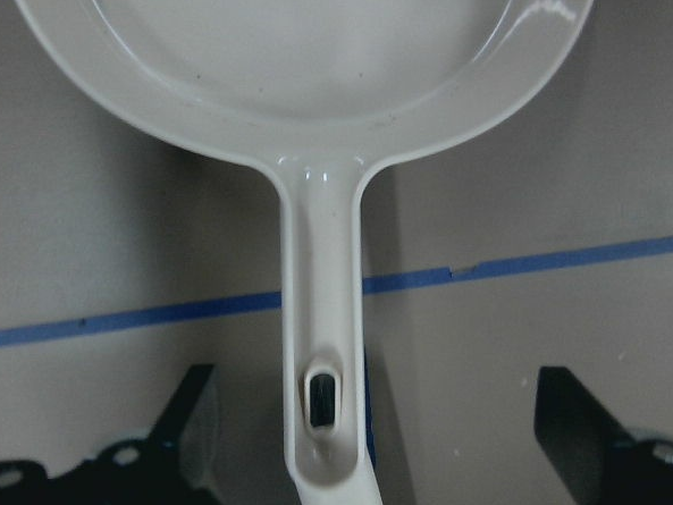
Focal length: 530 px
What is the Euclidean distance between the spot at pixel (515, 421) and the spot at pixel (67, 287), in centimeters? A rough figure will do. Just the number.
26
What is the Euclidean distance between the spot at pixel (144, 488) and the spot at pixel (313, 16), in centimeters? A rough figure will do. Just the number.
21
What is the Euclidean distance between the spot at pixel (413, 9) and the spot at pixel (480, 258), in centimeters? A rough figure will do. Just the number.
13
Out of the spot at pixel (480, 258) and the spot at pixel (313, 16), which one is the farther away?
spot at pixel (480, 258)
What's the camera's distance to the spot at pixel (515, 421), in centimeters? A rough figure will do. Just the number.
32
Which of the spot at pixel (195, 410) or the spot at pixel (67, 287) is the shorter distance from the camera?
spot at pixel (195, 410)
